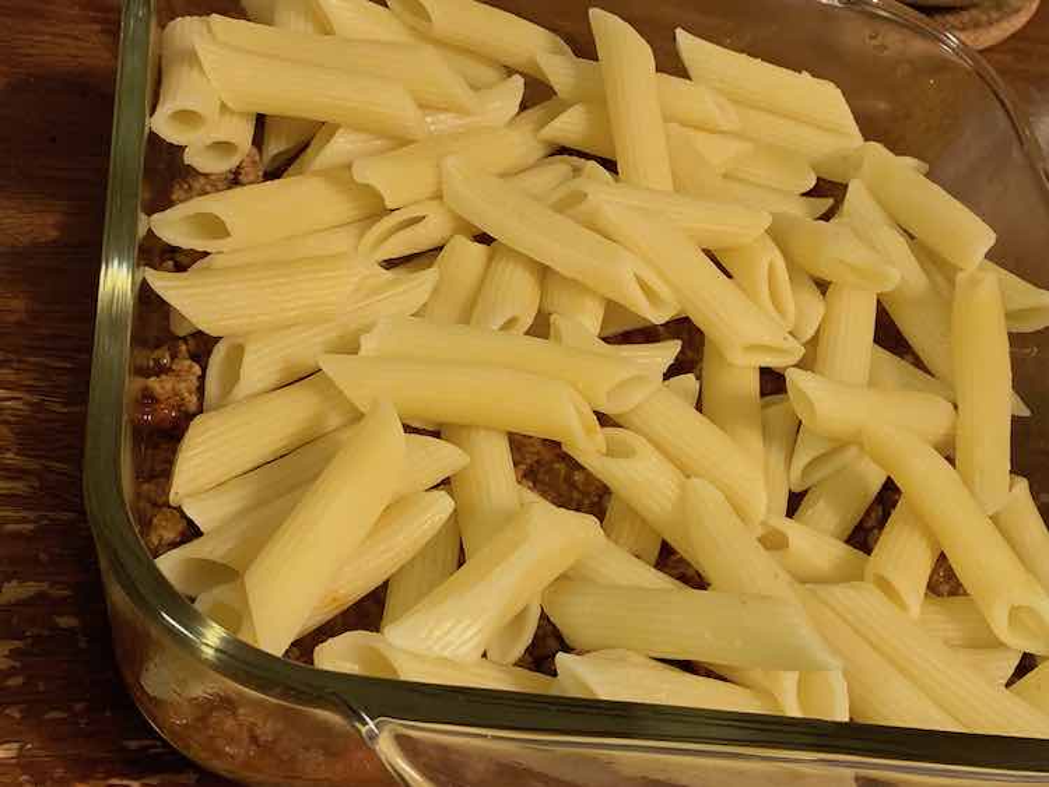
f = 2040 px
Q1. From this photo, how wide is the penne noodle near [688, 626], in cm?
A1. Approximately 1.2 cm.

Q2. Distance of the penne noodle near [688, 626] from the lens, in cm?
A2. It's 35.2 cm away.

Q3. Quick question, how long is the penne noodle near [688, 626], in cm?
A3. Around 5.0 cm, longest side.

